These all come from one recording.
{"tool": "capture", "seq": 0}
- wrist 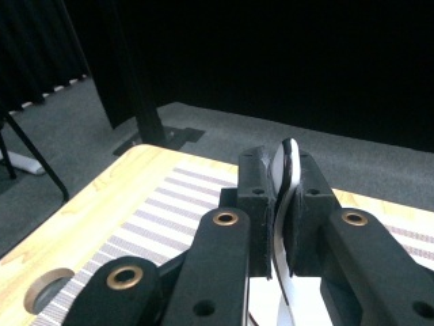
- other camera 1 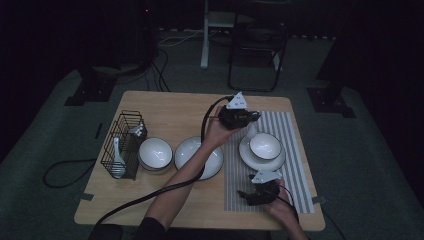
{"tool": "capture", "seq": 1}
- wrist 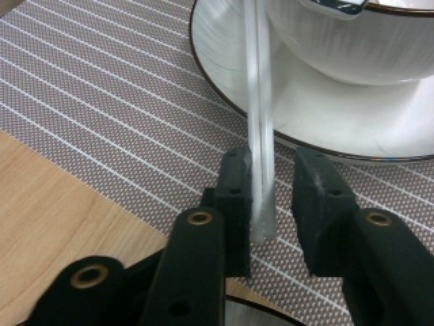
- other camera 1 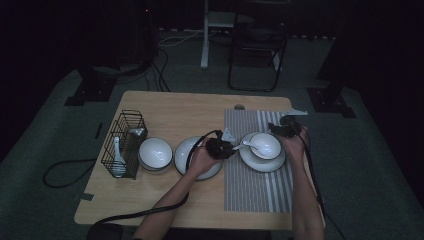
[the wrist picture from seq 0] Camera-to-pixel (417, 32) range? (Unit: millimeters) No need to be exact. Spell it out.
nine hundred three millimetres
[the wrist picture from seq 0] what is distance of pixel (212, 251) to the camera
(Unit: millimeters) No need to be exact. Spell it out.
sixty-one millimetres
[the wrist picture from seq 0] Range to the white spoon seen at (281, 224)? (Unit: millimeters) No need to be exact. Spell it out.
eighty-eight millimetres
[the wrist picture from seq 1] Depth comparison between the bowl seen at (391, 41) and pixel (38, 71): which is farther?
pixel (38, 71)
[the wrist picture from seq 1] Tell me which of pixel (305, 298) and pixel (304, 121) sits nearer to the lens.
pixel (305, 298)
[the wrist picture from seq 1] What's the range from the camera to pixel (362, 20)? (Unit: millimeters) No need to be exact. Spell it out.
ninety-five millimetres
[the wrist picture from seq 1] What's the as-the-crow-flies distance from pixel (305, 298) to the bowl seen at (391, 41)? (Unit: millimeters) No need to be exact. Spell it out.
one hundred four millimetres
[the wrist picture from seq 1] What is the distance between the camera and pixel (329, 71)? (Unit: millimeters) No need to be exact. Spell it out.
one hundred thirty millimetres
